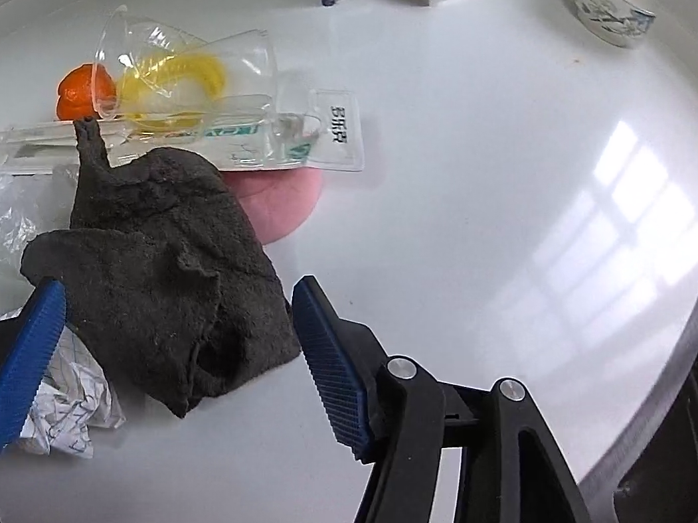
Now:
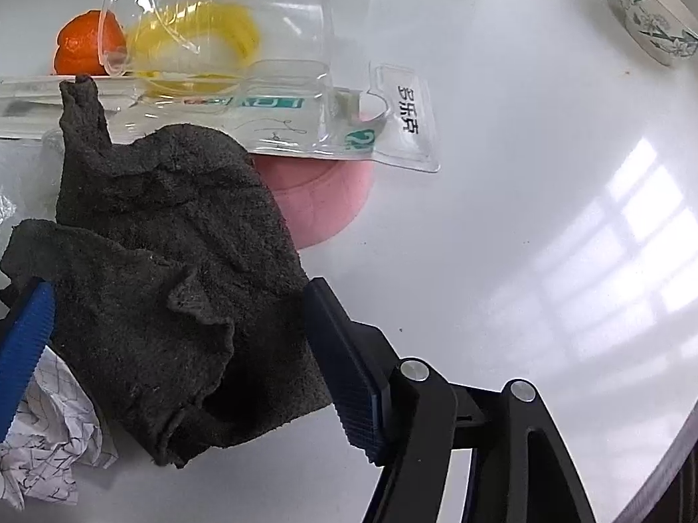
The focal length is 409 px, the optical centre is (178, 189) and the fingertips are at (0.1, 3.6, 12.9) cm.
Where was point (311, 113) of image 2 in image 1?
[260, 136]
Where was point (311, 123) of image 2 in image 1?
[260, 144]
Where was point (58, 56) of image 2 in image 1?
[59, 105]
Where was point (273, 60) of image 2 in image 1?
[236, 96]
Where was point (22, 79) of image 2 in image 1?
[30, 126]
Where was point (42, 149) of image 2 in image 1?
[53, 181]
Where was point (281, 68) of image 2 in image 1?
[243, 102]
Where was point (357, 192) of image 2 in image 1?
[308, 196]
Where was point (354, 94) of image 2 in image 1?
[299, 117]
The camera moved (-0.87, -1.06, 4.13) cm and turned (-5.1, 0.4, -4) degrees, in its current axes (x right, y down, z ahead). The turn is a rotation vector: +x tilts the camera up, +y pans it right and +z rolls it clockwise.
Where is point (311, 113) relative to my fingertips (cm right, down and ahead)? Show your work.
Same point in image 1: (260, 136)
Lens distortion: too large to triangulate
Depth ≈ 13.8 cm
Right of the camera ≈ 4.7 cm
Down from the camera ≈ -2.7 cm
From the fingertips = (right, down, depth) - fingertips = (4.7, -2.7, 13.8) - (0.1, 3.6, 12.9) = (4.6, -6.3, 0.9) cm
Would closing now pinch that exact spot? no
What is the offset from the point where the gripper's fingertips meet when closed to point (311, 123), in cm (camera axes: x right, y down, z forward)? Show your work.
Same point in image 1: (260, 144)
Lens distortion: small
With the camera's turn undone = (260, 144) rotated by (5.1, -0.4, 4) degrees = (262, 113)
Shift in x = 262 - 311 = -49 px
Pixels from centre = 262 - 178 = 84 px
Depth = (focal length × move right - pixels from centre × move ahead) / shift = (409 × (-0.87) - 84 × 4.13) / (-49) = (-355.83 - 346.92) / (-49) = -702.75 / (-49) = 14.3 cm
Right of the camera ≈ 4.9 cm
Down from the camera ≈ -2.4 cm
From the fingertips = (right, down, depth) - fingertips = (4.9, -2.4, 14.3) - (0.1, 3.6, 12.9) = (4.8, -6.0, 1.4) cm
Would closing now pinch that exact spot? no
